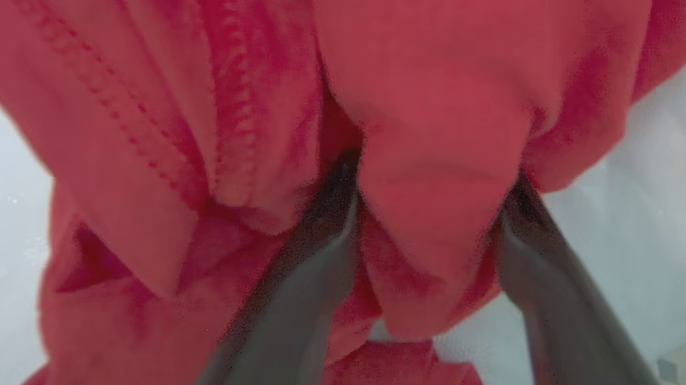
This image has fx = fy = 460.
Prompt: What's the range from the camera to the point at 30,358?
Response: ~14.3 cm

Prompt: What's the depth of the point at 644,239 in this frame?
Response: ~11.0 cm

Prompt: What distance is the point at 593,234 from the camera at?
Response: ~11.3 cm

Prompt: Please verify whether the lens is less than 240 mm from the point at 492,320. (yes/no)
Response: yes

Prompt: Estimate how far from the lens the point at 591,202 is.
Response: ~11.1 cm

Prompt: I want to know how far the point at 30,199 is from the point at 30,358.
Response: ~4.5 cm

